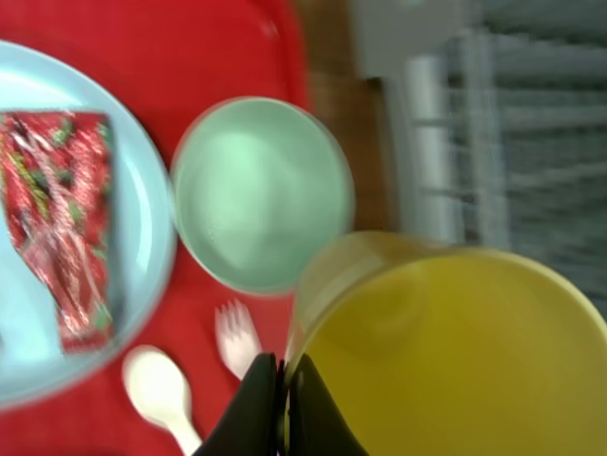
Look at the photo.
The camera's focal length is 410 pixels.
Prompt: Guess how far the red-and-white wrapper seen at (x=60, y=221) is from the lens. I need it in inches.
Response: 9 in

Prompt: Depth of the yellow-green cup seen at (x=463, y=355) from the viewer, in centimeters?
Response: 14 cm

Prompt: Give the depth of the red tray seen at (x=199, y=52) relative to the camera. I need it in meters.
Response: 0.27 m

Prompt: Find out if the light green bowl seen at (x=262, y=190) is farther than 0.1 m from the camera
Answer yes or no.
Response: Yes

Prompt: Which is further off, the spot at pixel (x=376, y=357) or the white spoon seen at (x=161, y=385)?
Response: The white spoon seen at (x=161, y=385)

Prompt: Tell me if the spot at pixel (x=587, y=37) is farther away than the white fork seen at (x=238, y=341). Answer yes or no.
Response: Yes

